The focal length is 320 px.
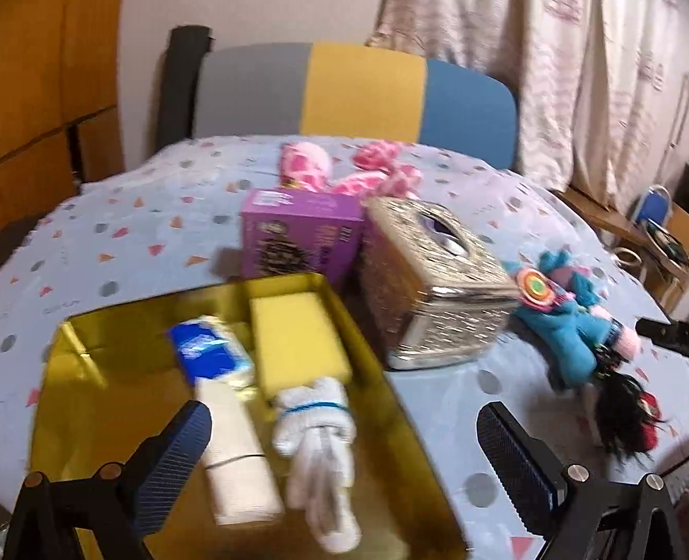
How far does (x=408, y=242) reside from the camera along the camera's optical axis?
0.897ft

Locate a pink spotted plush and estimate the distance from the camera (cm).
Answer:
(307, 167), 38.9 cm

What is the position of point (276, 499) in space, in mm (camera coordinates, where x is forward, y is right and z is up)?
(166, -44, -139)

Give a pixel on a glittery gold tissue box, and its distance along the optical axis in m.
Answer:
(432, 289), 0.235 m

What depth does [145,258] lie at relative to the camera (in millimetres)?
380

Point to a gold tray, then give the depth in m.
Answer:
(86, 341), 0.240 m

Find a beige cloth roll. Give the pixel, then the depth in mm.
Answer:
(237,461), 171 mm

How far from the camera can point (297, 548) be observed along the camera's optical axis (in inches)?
6.06

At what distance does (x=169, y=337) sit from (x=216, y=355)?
5.3 centimetres

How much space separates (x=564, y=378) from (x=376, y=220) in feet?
0.907

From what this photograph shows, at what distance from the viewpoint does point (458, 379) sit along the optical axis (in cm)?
28.9

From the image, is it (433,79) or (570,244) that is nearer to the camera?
(570,244)

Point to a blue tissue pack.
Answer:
(208, 349)

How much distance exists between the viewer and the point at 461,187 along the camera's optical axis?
2.252ft

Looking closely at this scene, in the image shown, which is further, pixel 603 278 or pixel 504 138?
pixel 504 138

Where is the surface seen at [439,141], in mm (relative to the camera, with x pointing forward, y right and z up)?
(954, 310, 461)

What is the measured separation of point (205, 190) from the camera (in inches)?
21.51

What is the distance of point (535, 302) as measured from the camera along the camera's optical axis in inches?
12.53

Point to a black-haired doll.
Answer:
(619, 414)

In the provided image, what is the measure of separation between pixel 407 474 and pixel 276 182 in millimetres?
560

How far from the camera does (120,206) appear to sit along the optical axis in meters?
0.493

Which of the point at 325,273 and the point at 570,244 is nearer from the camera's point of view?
the point at 325,273

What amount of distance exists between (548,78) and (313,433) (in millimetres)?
1338
